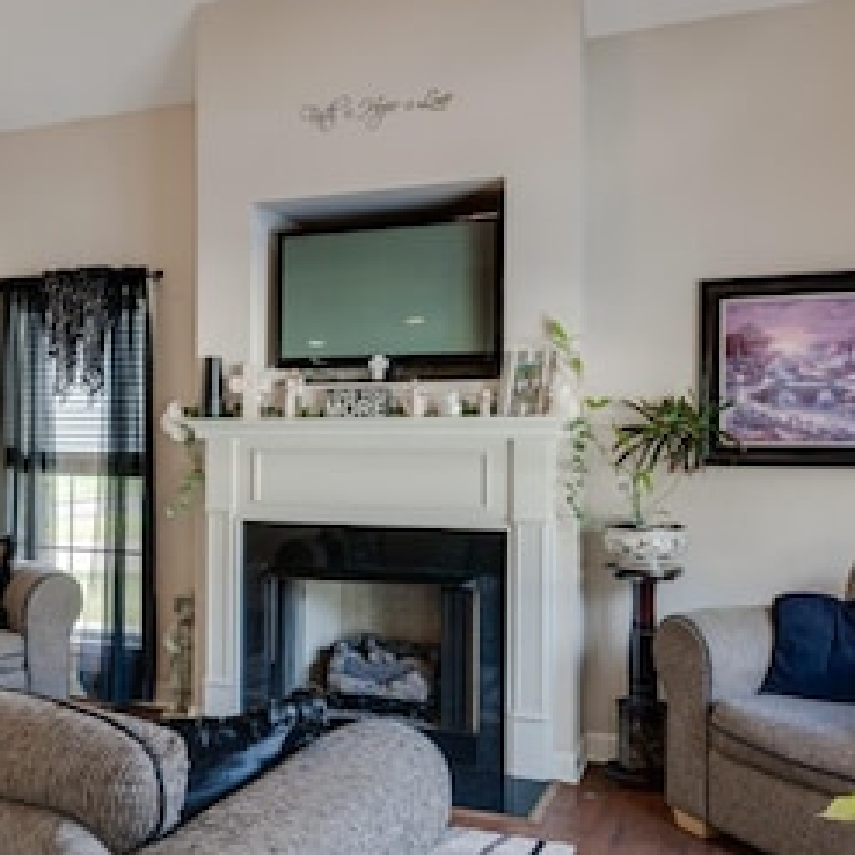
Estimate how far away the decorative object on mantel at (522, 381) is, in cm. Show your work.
Edge pixels: (525, 347), (525, 416)
Actual size ≈ 26.6 cm
Apparent size = 416 - 347 = 69 px
Focal length ≈ 1050 px
Distance from the camera = focal length * actual size / apparent size = 1050 * 26.6 / 69 = 404.8 cm
